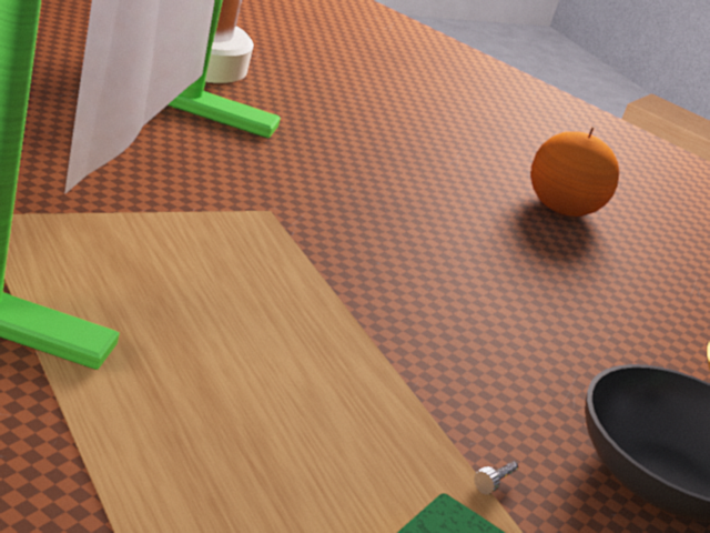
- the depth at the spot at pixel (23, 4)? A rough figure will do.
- I'd estimate 582 millimeters.
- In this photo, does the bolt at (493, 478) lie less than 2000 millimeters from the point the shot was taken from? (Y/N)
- Y
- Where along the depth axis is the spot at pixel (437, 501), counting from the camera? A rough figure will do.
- 607 millimeters.
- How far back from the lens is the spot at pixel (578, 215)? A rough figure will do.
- Somewhere near 1018 millimeters.
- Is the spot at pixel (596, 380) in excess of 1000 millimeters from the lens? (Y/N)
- N
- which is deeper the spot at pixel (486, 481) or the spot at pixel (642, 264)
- The farther one is the spot at pixel (642, 264).
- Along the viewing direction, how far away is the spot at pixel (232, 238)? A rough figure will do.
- Roughly 840 millimeters from the viewpoint.
